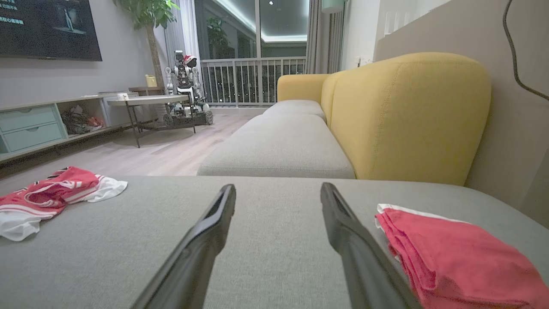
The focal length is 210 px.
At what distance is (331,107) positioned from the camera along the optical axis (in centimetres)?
169.9

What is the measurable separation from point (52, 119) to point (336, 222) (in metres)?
2.672

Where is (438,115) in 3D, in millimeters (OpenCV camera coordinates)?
(442, -152, 561)

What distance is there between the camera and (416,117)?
57.3 centimetres

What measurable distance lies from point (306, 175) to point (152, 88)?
308.6 centimetres

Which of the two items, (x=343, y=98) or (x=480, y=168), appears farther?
(x=343, y=98)

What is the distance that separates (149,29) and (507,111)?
4.071 meters

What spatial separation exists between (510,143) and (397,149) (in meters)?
0.256

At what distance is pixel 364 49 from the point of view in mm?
2016

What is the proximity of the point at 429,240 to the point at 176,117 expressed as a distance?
3.294 metres

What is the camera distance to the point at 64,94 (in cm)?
217.5

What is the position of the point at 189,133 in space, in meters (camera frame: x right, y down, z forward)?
(-1.098, -0.491, 2.719)

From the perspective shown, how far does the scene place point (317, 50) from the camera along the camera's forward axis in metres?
3.488

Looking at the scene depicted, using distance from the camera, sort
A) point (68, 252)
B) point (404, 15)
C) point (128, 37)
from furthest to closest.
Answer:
point (128, 37) → point (404, 15) → point (68, 252)

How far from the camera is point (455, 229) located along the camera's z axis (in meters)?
0.277

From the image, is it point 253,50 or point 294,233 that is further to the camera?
point 253,50

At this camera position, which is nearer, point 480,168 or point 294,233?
point 294,233

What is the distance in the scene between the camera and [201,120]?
3.142m

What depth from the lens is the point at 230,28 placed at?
12.695ft

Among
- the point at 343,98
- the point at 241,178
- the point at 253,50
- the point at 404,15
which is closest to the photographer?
the point at 241,178

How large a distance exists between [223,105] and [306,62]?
72.42 inches

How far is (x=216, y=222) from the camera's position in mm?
84

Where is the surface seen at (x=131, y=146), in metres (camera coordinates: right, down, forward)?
(-1.528, -0.274, 2.226)
